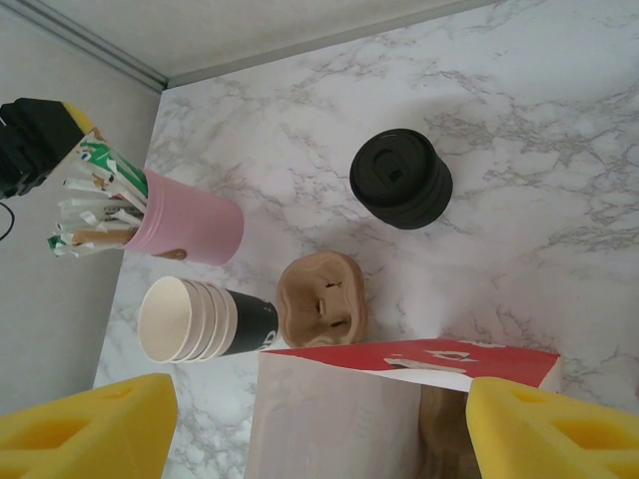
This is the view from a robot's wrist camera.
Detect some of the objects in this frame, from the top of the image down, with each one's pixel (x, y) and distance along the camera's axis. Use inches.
black cup lid: [391, 167], 14.7 in
pink cup: [181, 221], 19.8 in
brown cardboard cup holder: [320, 295], 18.3 in
stacked paper cups: [180, 319], 15.4 in
red and white box: [350, 410], 9.7 in

